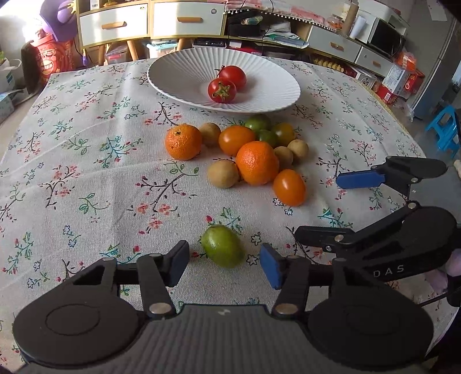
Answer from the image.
Q1. Along the camera's left-right direction, which way would the orange tomato at <288, 186> have to move to get closer to the brown round fruit at <210, 130>: left or right? Format: JSON
A1. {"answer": "left"}

Q2. Would it be false to say the orange tomato at <288, 186> is to the left of the brown round fruit at <210, 130> from the camera's view? Format: JSON
A2. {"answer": "yes"}

